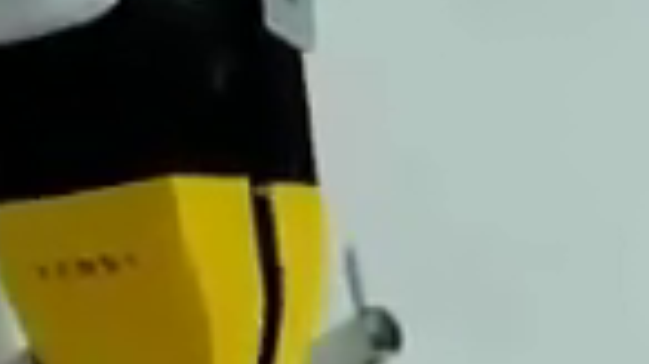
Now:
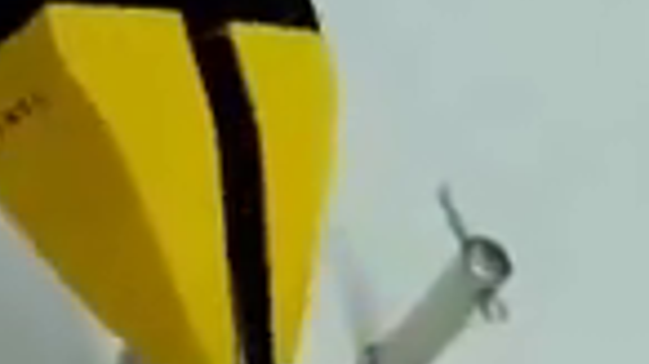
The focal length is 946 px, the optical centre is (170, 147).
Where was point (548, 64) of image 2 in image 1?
[459, 116]
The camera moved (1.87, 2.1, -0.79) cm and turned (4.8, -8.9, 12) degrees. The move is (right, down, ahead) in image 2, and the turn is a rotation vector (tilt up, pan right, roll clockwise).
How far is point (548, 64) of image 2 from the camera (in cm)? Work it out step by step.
Same point in image 1: (459, 116)
Lens distortion: too large to triangulate
Depth by eye ≈ 35.9 cm
